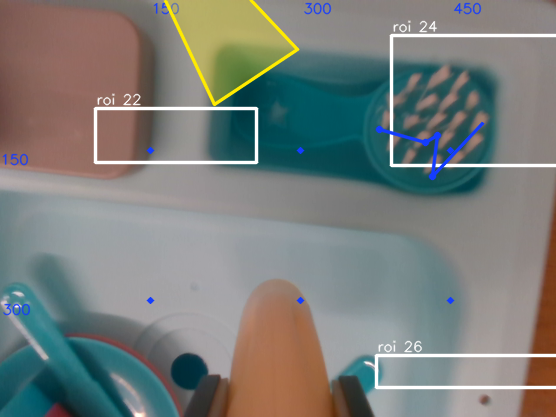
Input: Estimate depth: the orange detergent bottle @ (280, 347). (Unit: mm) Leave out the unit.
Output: 144
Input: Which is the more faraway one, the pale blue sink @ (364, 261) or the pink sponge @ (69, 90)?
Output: pale blue sink
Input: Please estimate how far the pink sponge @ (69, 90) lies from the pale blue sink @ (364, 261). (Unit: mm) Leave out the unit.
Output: 143
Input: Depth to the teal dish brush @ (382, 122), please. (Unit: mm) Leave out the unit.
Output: 168
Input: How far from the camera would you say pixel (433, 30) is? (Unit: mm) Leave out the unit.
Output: 169
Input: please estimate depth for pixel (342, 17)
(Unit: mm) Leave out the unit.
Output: 169
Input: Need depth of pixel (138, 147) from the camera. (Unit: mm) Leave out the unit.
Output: 164
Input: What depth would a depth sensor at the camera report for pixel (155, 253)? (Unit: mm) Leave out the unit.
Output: 244
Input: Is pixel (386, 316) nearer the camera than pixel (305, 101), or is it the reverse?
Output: pixel (305, 101)
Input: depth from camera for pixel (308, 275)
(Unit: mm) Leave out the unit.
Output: 243
